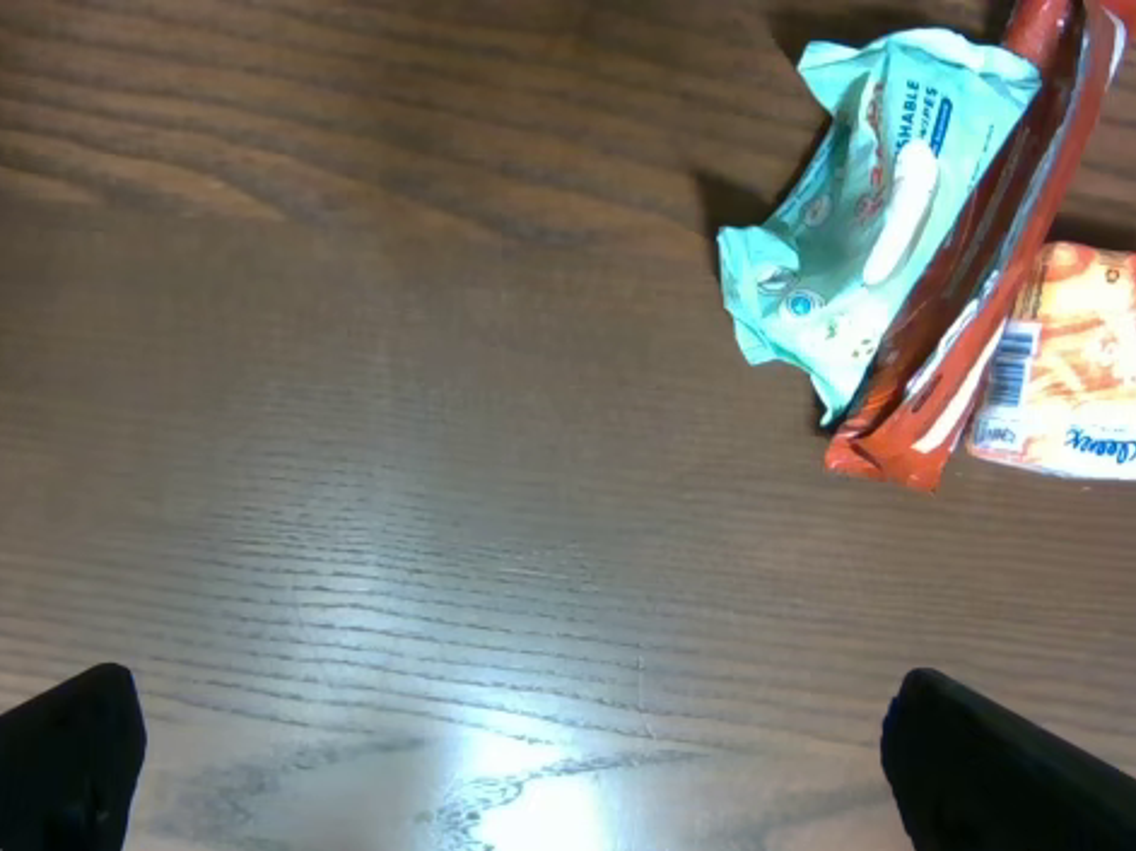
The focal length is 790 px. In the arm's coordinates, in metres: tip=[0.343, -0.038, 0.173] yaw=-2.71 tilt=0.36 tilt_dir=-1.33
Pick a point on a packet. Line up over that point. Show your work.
Packet: at (1084, 365)
Where the gripper would land: (468, 477)
Gap right in the picture ≈ 0.198 m
Gap up in the picture ≈ 0.042 m
Picture right, in the arm's axes = (cos(yaw), sin(yaw)) = (cos(-2.71), sin(-2.71)) = (-0.908, -0.418)
Picture up, in the arm's axes = (-sin(yaw), cos(yaw)) = (0.418, -0.908)
Move = gap right × picture right + gap up × picture up = 0.198 × (-0.908, -0.418) + 0.042 × (0.418, -0.908) = (-0.162, -0.121) m
New position = tip + move = (0.343, -0.038) + (-0.162, -0.121) = (0.181, -0.159) m
Length of the move = √((-0.162)² + (-0.121)²) = 0.202 m
Already lined up (within 0.02 m)? 0.202 ≥ 0.02, so no
